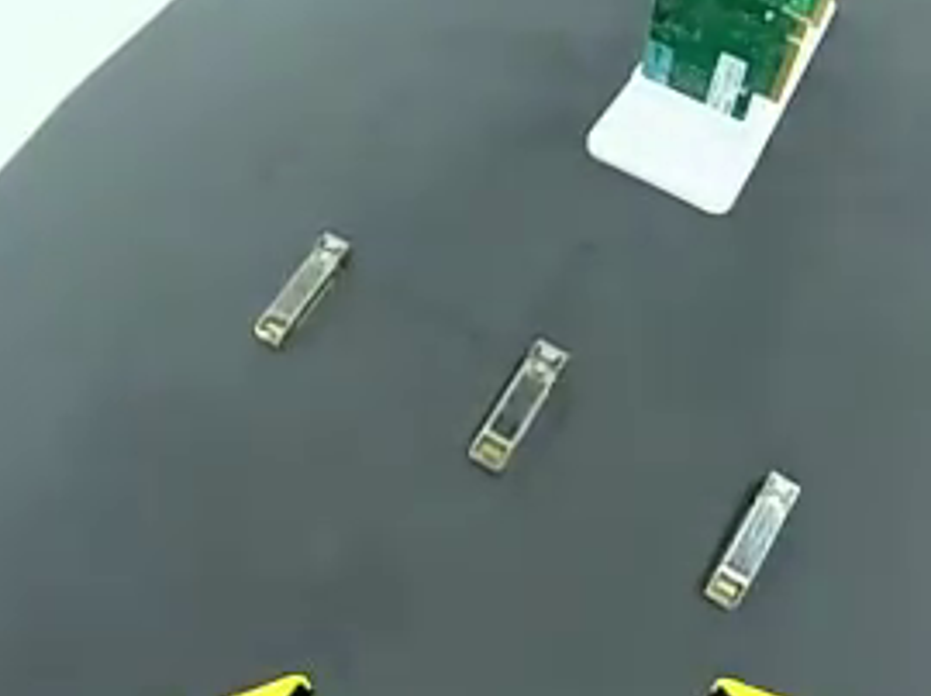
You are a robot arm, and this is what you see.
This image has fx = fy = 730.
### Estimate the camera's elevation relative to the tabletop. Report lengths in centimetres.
The lens's height over the tabletop is 27.8 cm.

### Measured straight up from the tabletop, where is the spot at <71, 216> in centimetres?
The spot at <71, 216> is 0.0 cm above the tabletop.

